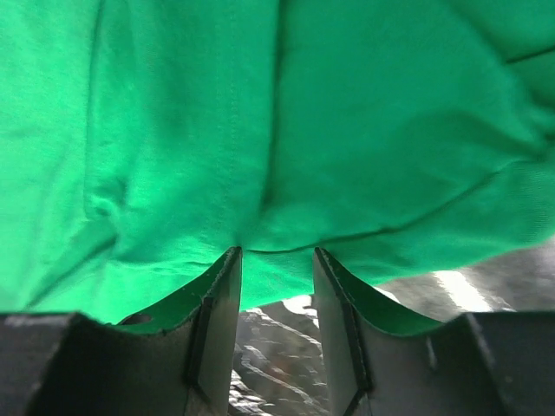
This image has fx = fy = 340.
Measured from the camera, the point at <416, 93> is 10.2 cm away.
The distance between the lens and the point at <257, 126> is 12.1 cm.
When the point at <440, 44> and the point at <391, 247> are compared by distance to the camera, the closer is the point at <440, 44>.
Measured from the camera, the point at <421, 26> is 9.0 cm away.
